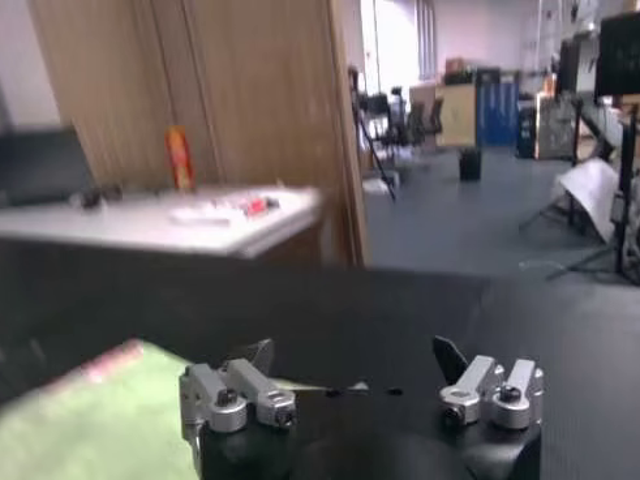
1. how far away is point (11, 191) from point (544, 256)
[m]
The direct distance between point (544, 256) and point (11, 191) works out to 2.69 meters.
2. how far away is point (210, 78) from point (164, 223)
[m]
The direct distance between point (164, 223) and point (210, 78) works out to 0.72 meters.
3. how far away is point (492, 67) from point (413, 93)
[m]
The direct distance between point (413, 93) and point (492, 67) works out to 1.24 meters.
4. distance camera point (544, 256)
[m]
In this image, the depth of point (544, 256) is roughly 2.61 meters.
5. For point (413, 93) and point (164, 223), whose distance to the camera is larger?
Of point (413, 93) and point (164, 223), the more distant from the viewpoint is point (413, 93).
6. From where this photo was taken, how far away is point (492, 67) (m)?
Point (492, 67) has a depth from the camera of 6.52 meters.
